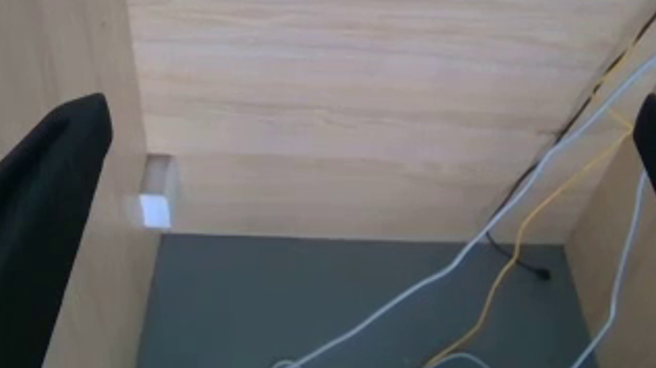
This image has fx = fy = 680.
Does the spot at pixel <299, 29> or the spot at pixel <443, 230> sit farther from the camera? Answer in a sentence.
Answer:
Seen from the camera, of the spot at pixel <299, 29> and the spot at pixel <443, 230> the further one is the spot at pixel <443, 230>.
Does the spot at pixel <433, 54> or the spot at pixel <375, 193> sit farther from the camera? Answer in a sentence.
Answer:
Seen from the camera, of the spot at pixel <433, 54> and the spot at pixel <375, 193> the further one is the spot at pixel <375, 193>.
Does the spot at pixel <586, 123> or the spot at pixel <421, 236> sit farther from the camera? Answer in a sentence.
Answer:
Seen from the camera, of the spot at pixel <586, 123> and the spot at pixel <421, 236> the further one is the spot at pixel <421, 236>.
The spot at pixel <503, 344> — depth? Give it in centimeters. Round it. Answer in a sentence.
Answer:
The spot at pixel <503, 344> has a depth from the camera of 115 centimetres.
